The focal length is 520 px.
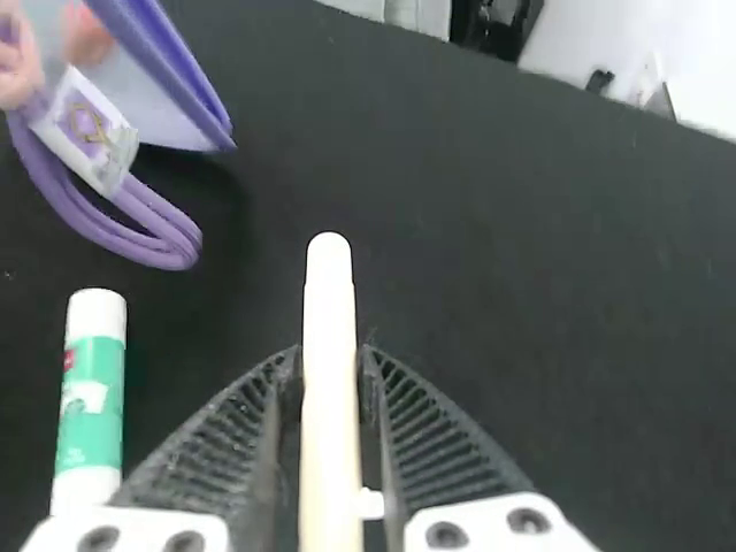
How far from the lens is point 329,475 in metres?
0.119

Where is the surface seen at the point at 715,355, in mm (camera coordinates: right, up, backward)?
(169, -41, -249)

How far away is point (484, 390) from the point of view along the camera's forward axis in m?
0.221

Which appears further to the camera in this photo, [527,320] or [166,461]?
[527,320]

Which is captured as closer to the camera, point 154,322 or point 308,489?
point 308,489

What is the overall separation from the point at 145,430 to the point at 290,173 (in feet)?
0.466

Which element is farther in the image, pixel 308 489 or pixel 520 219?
pixel 520 219

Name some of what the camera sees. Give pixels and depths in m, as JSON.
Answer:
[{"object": "glue stick", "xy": [90, 391], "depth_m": 0.176}, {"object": "pen", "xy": [329, 335], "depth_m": 0.134}]

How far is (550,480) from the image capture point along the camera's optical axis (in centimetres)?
20.5

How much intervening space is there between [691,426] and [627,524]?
0.191 feet

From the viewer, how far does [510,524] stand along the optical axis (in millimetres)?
76

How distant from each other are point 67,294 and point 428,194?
176 mm

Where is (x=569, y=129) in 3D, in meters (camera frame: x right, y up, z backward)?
(0.131, 0.088, -0.329)

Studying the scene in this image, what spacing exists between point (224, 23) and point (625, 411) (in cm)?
31.5

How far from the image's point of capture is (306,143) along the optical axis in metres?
0.286

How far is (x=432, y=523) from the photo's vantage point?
75 mm

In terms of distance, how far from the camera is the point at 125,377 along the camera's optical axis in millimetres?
199

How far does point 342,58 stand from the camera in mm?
333
